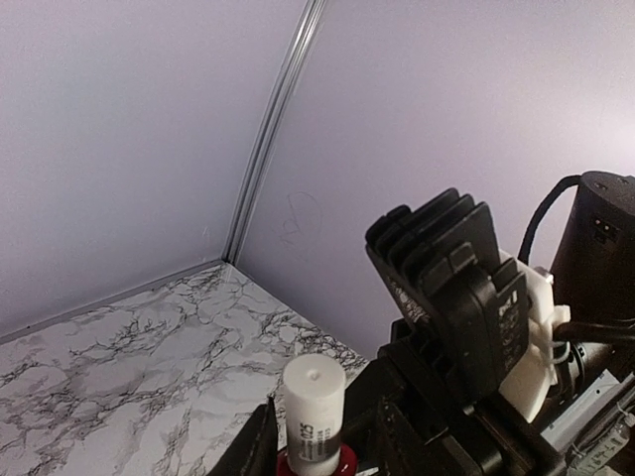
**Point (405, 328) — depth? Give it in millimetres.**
150mm, roughly.

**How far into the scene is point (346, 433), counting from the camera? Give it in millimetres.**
Maybe 115mm.

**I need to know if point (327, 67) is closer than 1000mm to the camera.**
Yes

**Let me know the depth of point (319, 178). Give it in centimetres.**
Point (319, 178) sits about 72.9cm away.

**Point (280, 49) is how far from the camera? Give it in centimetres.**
65.1cm or so.

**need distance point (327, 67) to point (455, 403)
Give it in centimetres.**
~71.5cm

